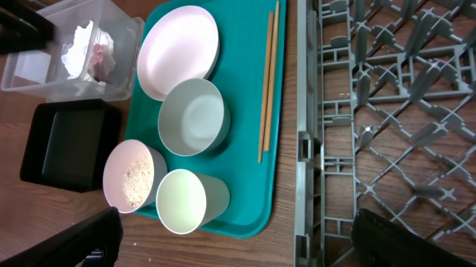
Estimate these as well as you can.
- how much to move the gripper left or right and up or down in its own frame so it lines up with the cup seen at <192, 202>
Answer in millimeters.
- 57 millimeters left, 139 millimeters down.
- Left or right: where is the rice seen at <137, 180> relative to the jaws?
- Left.
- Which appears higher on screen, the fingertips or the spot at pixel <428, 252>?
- The fingertips.
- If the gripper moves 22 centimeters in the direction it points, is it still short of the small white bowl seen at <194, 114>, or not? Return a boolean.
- True
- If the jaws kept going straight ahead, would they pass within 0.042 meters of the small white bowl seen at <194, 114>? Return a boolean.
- False
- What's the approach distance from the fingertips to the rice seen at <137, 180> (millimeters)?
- 283 millimeters.
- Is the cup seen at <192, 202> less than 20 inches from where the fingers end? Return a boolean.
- True
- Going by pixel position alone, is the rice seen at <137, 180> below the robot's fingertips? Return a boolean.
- False.
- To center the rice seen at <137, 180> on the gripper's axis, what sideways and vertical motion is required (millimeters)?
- 178 millimeters left, 187 millimeters down.
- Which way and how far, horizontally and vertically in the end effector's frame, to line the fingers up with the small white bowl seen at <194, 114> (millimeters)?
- 72 millimeters left, 72 millimeters down.
